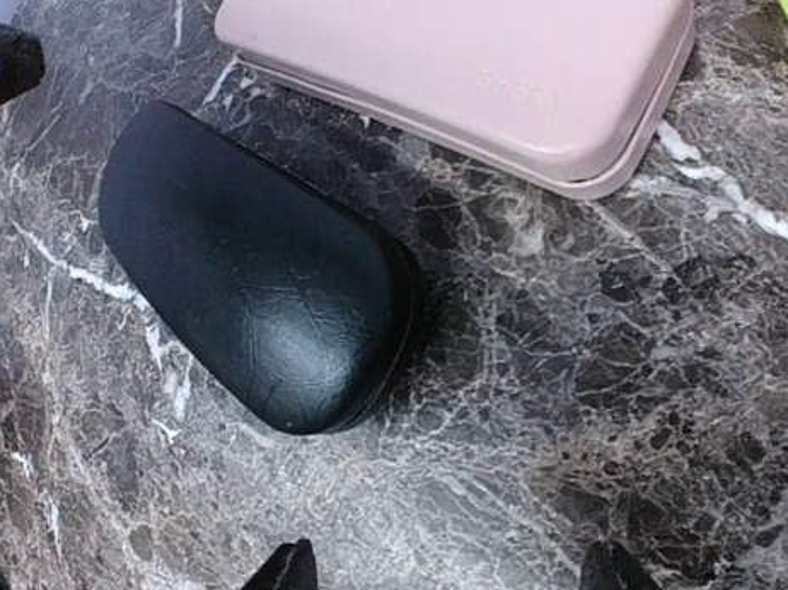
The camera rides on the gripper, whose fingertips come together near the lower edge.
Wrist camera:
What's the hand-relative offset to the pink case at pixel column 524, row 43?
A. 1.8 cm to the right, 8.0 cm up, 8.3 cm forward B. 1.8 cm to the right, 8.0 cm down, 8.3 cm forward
A.
